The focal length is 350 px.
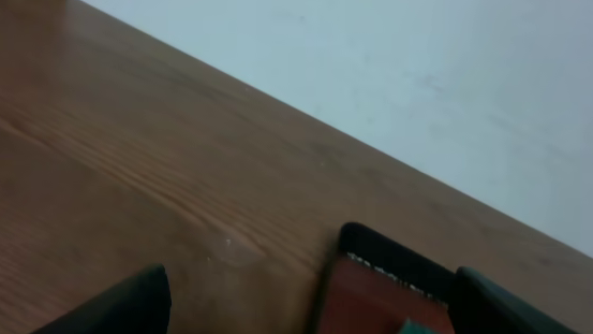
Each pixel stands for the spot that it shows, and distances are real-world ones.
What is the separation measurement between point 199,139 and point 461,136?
1.352 feet

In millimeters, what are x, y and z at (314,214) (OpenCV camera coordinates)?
(21, 53, 396)

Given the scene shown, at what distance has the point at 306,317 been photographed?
11.30 inches

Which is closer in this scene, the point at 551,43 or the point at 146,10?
the point at 551,43

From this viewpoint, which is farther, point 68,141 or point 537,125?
point 537,125

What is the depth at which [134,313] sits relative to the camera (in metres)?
0.08

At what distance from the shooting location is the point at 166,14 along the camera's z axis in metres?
0.56

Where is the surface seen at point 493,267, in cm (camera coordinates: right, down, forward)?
(26.4, 13.5, 45.4)

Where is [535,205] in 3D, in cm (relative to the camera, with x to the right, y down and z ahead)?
(42.4, 6.9, 59.7)

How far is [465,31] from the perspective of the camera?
1.574ft

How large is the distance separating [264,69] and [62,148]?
0.32 meters

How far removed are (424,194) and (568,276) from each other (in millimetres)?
256

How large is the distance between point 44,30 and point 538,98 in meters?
0.71

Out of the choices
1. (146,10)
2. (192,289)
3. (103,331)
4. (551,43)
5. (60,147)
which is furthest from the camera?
(146,10)

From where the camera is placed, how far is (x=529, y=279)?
469 mm

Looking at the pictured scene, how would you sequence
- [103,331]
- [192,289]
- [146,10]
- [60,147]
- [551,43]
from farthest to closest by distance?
[146,10] > [551,43] > [60,147] > [192,289] > [103,331]

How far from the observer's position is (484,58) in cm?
49.3

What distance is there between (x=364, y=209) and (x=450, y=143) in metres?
0.23

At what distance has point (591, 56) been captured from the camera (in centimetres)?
46.3

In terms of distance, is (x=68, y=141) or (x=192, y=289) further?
(x=68, y=141)

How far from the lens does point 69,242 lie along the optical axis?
0.851 feet

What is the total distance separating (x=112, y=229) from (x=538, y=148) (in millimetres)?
609

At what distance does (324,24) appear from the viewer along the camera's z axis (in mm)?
513
